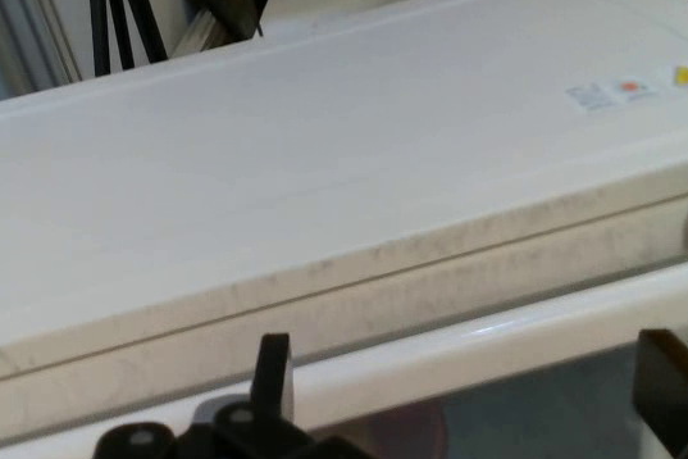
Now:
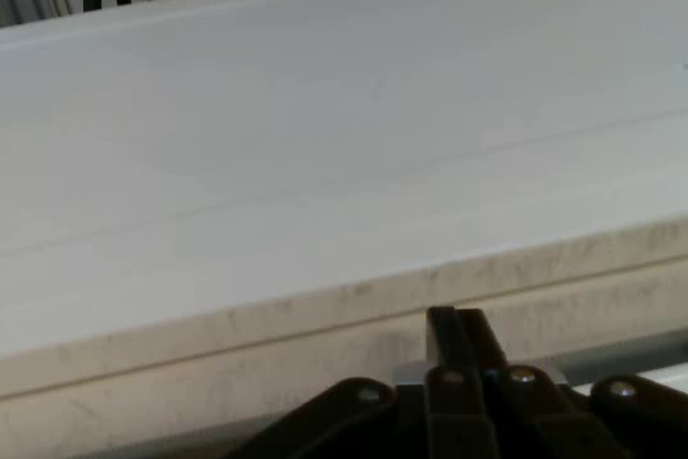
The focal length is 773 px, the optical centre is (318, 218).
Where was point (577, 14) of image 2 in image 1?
[495, 56]
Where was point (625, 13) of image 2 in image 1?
[532, 53]
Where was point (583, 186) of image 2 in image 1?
[485, 183]
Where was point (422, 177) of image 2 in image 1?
[370, 186]
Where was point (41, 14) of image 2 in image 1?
[53, 79]
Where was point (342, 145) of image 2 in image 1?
[312, 167]
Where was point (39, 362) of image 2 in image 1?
[98, 330]
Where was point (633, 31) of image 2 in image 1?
[535, 67]
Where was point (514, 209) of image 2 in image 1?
[435, 203]
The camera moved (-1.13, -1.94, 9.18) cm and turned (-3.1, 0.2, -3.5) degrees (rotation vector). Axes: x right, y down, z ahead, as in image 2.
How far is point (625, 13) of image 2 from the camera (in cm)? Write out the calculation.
Match in image 1: (532, 53)
Lens distortion: small
Without the rotation = (532, 53) rotated by (3.1, -0.2, 3.5) degrees = (543, 22)
Disparity in x = 543 - 625 = -82 px
Pixels from centre = 543 - 318 = 225 px
Depth = (focal length * move right - pixels from centre * move ahead) / disparity = (773 * (-1.13) - 225 * 9.18) / (-82) = (-873.49 - 2065.5) / (-82) = -2938.99 / (-82) = 35.8 cm
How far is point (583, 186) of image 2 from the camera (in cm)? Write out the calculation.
Match in image 1: (485, 183)
Lens distortion: small
Without the rotation = (485, 183) rotated by (3.1, -0.2, 3.5) degrees = (486, 151)
Disparity in x = 486 - 583 = -97 px
Pixels from centre = 486 - 318 = 168 px
Depth = (focal length * move right - pixels from centre * move ahead) / disparity = (773 * (-1.13) - 168 * 9.18) / (-97) = (-873.49 - 1542.24) / (-97) = -2415.73 / (-97) = 24.9 cm
